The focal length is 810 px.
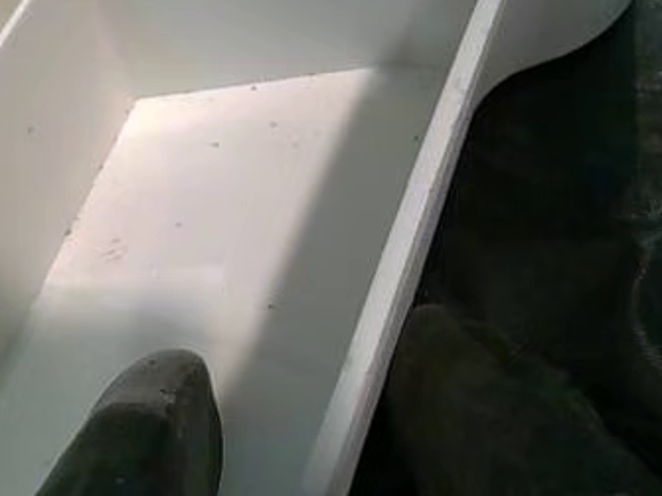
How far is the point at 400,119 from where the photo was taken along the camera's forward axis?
131 millimetres

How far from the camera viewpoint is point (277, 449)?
4.10 inches

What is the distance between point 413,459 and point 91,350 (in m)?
0.054

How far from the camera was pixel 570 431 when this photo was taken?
7.0cm

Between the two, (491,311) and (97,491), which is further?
(491,311)

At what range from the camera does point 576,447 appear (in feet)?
0.225

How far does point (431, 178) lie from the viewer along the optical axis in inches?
3.17

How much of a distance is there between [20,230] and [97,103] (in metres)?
0.028

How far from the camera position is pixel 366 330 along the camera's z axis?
2.89 inches

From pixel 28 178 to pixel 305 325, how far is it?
0.046 metres

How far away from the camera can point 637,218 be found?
123mm

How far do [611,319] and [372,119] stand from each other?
0.047 metres

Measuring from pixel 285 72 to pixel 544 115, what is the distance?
43 millimetres

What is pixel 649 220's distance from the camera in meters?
0.123

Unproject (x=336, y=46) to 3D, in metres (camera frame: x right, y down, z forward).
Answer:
(0.001, -0.033, 0.134)

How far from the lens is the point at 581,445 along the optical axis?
0.226ft

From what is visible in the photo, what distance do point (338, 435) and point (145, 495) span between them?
0.017 metres

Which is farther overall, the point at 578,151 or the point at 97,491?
the point at 578,151

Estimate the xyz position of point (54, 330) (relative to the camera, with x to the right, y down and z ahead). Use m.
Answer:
(-0.042, 0.013, 0.118)

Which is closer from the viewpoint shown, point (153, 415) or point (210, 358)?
point (153, 415)

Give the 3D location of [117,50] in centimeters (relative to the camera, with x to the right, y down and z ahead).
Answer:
(-3.6, -3.3, 13.3)
